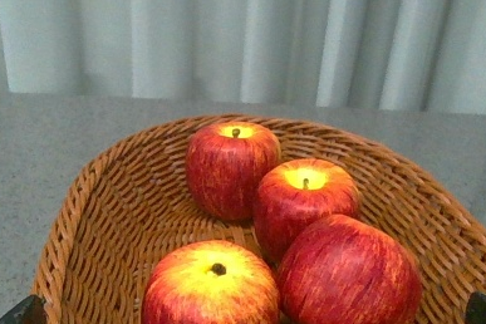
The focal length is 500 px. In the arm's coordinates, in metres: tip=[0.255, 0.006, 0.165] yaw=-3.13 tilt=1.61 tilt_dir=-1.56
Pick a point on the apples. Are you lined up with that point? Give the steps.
Apples: pixel (209, 322)
Where the gripper would land if lowered straight down: below the picture
Offset right in the picture ~ -0.004 m
Offset up in the picture ~ 0.085 m
Picture right, in the arm's axes = (cos(yaw), sin(yaw)) = (cos(-3.13), sin(-3.13)) = (-1.000, -0.012)
Picture up, in the arm's axes = (-sin(yaw), cos(yaw)) = (0.012, -1.000)
Move = offset right * picture right + offset up * picture up = -0.004 * (-1.000, -0.012) + 0.085 * (0.012, -1.000) = (0.005, -0.085) m
Target = tip + move = (0.255, 0.006) + (0.005, -0.085) = (0.260, -0.079) m
Length of the move = sqrt(0.005**2 + (-0.085)**2) = 0.085 m
Lined up (within 0.02 m)? 0.085 >= 0.02, so no
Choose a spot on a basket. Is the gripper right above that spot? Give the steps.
Basket: pixel (89, 214)
Where the gripper would land if lowered straight down: below the picture
Offset right in the picture ~ -0.074 m
Offset up in the picture ~ 0.179 m
Picture right, in the arm's axes = (cos(yaw), sin(yaw)) = (cos(-3.13), sin(-3.13)) = (-1.000, -0.012)
Picture up, in the arm's axes = (-sin(yaw), cos(yaw)) = (0.012, -1.000)
Move = offset right * picture right + offset up * picture up = -0.074 * (-1.000, -0.012) + 0.179 * (0.012, -1.000) = (0.076, -0.178) m
Target = tip + move = (0.255, 0.006) + (0.076, -0.178) = (0.331, -0.172) m
Length of the move = sqrt(0.076**2 + (-0.178)**2) = 0.194 m
Lined up (within 0.02 m)? 0.194 >= 0.02, so no
